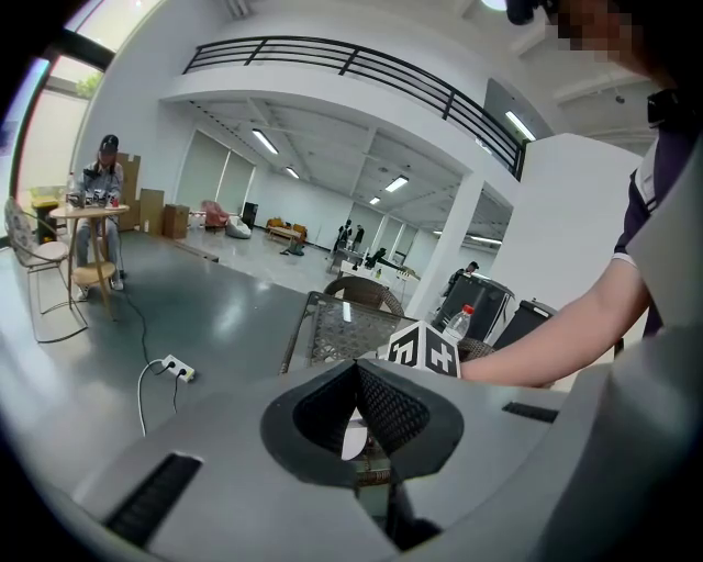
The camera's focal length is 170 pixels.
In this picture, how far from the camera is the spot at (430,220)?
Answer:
449.9 cm.
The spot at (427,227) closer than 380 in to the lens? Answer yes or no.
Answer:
Yes.
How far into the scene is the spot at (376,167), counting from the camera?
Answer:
324.3 cm.
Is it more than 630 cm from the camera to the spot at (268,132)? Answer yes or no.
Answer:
No.
